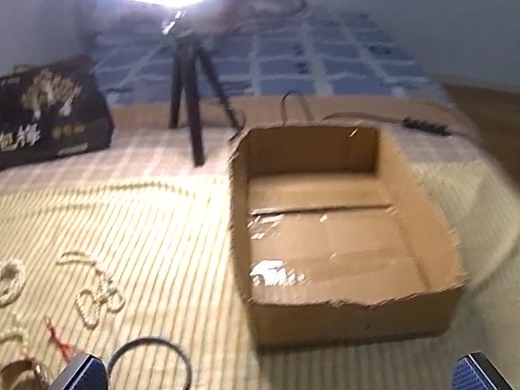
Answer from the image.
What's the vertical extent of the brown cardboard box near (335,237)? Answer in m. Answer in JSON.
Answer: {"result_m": 0.064}
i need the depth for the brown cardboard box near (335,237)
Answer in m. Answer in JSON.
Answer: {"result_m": 0.400}
